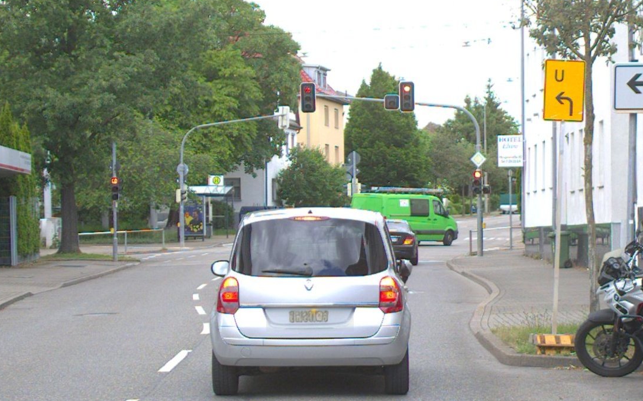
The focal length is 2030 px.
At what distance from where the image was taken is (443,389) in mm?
18004

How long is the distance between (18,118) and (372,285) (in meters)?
47.2

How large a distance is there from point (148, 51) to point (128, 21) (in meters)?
3.48

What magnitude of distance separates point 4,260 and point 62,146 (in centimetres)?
1729

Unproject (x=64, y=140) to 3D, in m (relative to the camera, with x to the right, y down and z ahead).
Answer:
(-9.25, -2.13, 73.11)

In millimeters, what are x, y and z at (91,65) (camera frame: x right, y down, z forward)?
(-8199, -4805, 72501)

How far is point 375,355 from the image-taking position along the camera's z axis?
630 inches

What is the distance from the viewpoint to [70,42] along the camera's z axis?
72.7 m

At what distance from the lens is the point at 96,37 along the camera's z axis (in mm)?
76209

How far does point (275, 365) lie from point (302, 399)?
0.78 m

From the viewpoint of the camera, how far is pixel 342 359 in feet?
52.4

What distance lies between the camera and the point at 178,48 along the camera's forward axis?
243ft

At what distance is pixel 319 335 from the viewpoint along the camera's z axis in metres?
16.0

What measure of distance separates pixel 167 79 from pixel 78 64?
10.4 feet

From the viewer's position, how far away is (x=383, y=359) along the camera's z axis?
1607 centimetres

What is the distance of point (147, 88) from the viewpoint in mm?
71936

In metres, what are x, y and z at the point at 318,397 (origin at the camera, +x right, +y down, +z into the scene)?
(-0.03, 1.65, 17.01)
